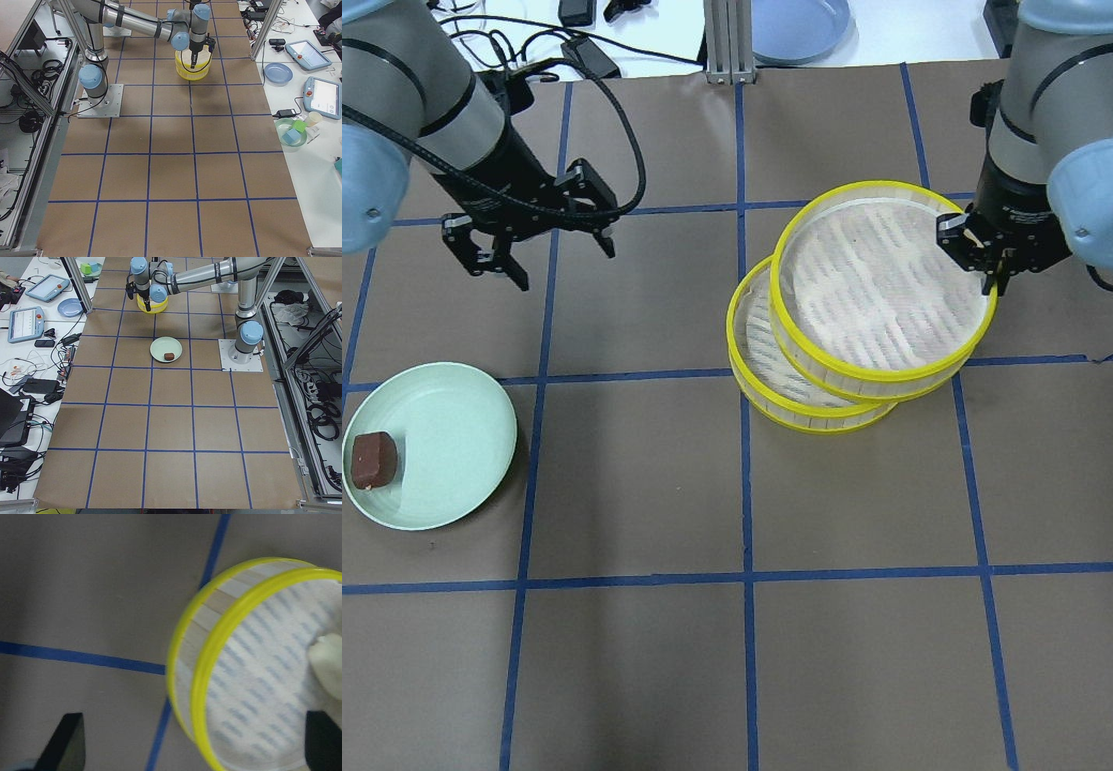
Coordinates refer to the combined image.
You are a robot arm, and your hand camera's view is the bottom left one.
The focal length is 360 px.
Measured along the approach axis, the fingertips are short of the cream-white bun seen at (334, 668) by 16 cm.
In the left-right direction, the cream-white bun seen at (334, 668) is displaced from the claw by 14 cm to the right.
